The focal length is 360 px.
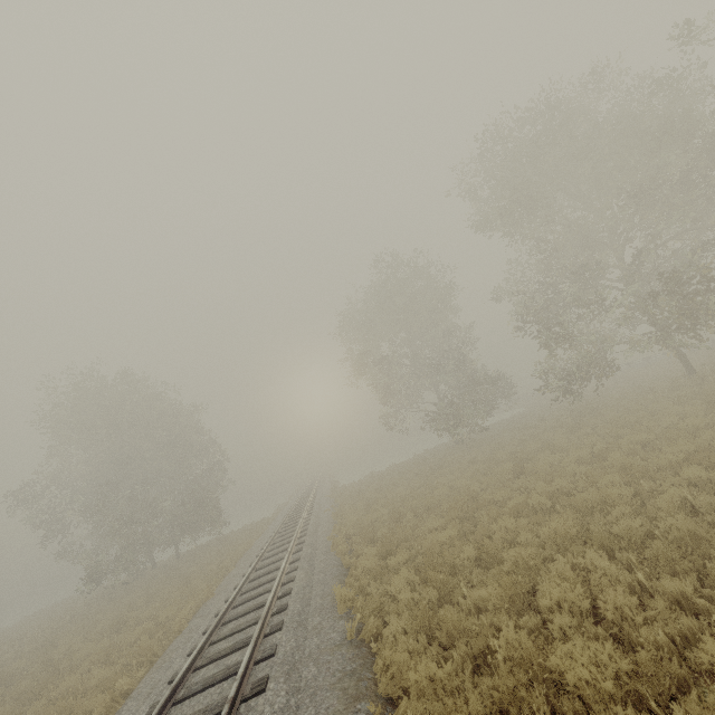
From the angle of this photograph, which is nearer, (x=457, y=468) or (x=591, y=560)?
(x=591, y=560)

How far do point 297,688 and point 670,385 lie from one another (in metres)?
21.2

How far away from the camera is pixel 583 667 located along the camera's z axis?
4.29 m

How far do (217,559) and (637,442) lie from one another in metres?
22.9

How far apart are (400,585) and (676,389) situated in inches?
718

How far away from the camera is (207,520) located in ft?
93.8

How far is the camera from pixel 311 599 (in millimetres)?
9531

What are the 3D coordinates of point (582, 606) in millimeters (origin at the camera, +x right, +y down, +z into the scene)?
(3330, 3678, 5289)

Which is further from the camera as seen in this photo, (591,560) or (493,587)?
(493,587)

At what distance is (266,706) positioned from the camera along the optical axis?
5.54 meters

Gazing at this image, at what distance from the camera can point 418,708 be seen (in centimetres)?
474

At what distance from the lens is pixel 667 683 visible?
394 cm

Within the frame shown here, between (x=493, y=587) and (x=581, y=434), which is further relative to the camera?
(x=581, y=434)

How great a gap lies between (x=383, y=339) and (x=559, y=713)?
27.4 m

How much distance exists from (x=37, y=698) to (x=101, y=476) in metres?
19.6

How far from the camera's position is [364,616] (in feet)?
25.1

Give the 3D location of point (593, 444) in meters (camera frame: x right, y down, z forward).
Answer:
(9.62, 3.52, 14.55)

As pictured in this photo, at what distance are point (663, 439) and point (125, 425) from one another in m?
32.8

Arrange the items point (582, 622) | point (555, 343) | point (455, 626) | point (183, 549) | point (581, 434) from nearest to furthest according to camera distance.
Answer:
point (582, 622)
point (455, 626)
point (581, 434)
point (555, 343)
point (183, 549)

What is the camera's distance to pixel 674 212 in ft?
53.9

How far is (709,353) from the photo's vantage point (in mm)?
24328

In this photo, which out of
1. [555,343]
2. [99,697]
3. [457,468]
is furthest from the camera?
[457,468]
